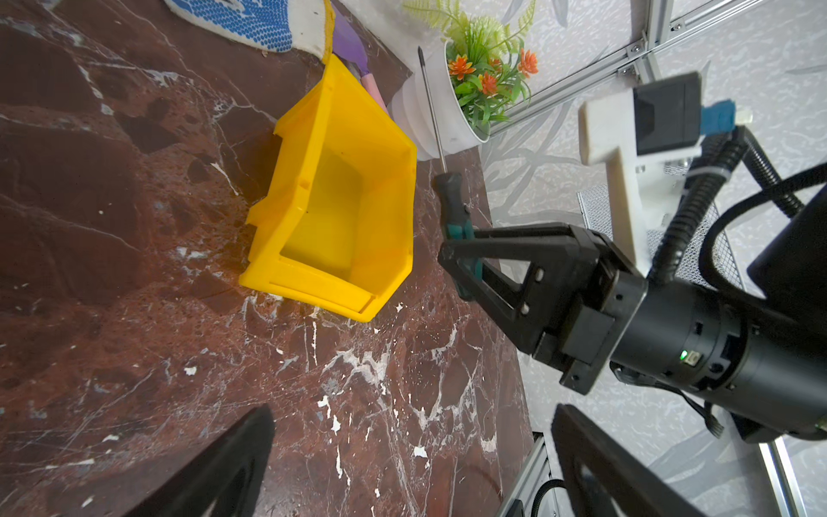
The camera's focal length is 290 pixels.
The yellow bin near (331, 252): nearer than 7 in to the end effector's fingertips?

Nope.

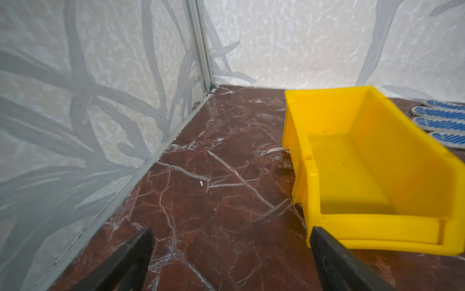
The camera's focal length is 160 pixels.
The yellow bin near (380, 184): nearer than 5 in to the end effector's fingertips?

Nope.

